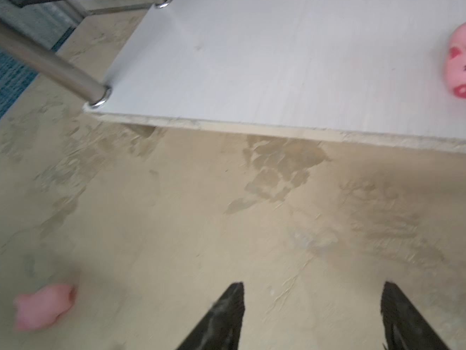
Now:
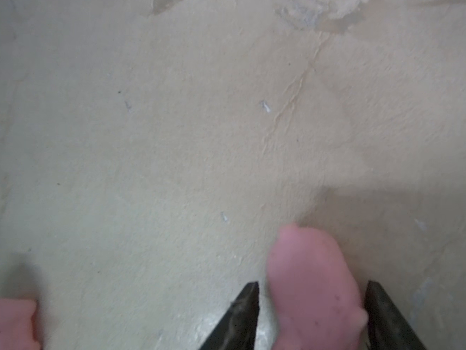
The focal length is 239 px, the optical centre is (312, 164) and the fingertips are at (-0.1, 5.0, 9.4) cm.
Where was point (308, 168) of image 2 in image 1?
[286, 340]
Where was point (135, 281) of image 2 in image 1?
out of view
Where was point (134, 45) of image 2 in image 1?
[212, 229]
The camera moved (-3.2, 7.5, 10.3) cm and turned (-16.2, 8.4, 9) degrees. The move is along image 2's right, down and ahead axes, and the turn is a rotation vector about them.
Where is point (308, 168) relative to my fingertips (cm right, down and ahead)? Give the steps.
Match in image 1: (286, 340)
Lens distortion: small, but non-square pixels can throw off triangulation
Depth by eye ≈ 11.0 cm
Right of the camera = (x - centre x) × depth / focal length = (308 - 312) × 11.0 / 239 = -0.2 cm
Down from the camera = (y - centre y) × depth / focal length = (168 - 164) × 11.0 / 239 = 0.2 cm
Offset = (right, down, depth) - fingertips = (-0.2, 0.2, 11.0) - (-0.1, 5.0, 9.4) = (-0.1, -4.8, 1.6) cm
Between the fingers? no
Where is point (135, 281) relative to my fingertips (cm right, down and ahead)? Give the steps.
Match in image 1: out of view, so can't triangulate
Depth by eye ≈ 11.6 cm
Right of the camera ≈ -8.7 cm
Down from the camera ≈ 5.4 cm
Offset = (right, down, depth) - fingertips = (-8.7, 5.4, 11.6) - (-0.1, 5.0, 9.4) = (-8.6, 0.4, 2.2) cm
Between the fingers? no
